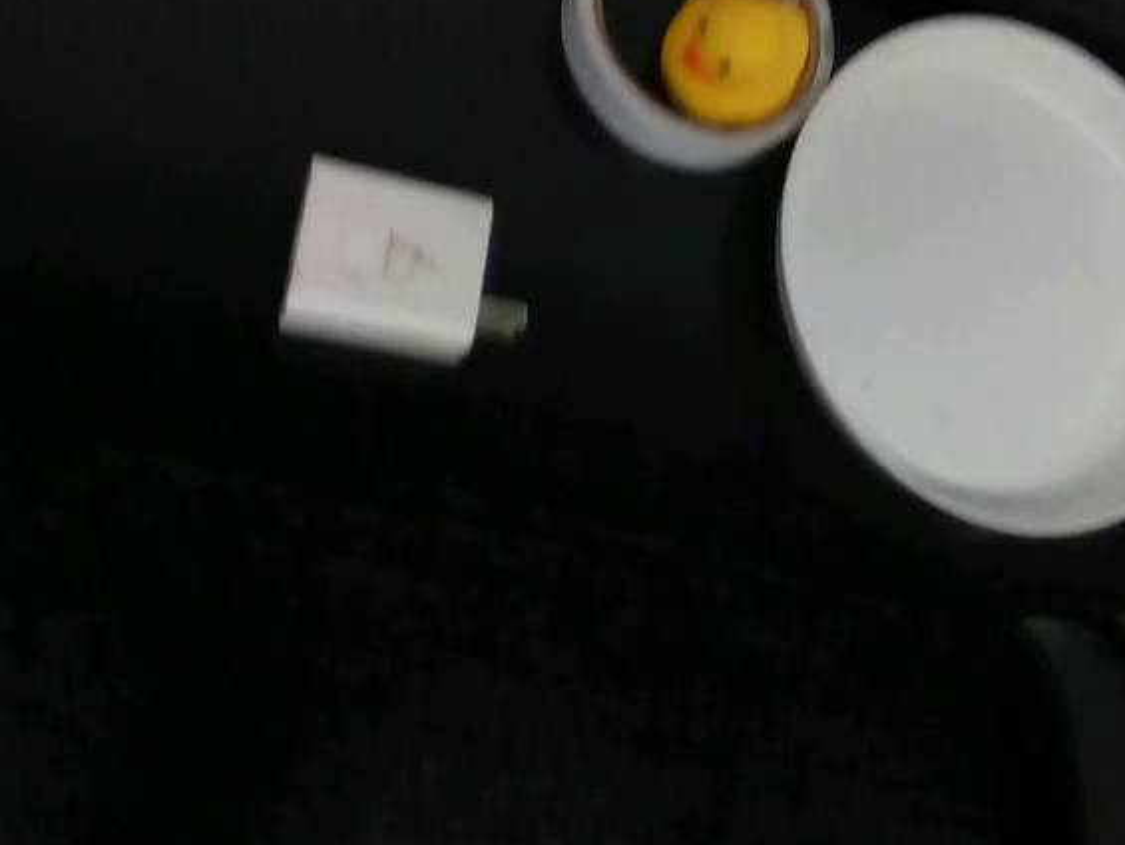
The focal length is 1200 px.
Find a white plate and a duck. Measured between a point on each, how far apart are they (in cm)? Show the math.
White plate: at (1006, 295), depth ≈ 45.7 cm
Duck: at (737, 42), depth ≈ 40.1 cm
Gap across the image ≈ 13.3 cm
Depth gap = 45.7 − 40.1 = 5.6 cm
Total distance = √(gap across the image² + depth gap²) = √(13.3² + 5.6²) = 14.4 cm
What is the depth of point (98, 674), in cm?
32.3
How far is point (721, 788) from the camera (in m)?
0.378
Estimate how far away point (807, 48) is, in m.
0.424
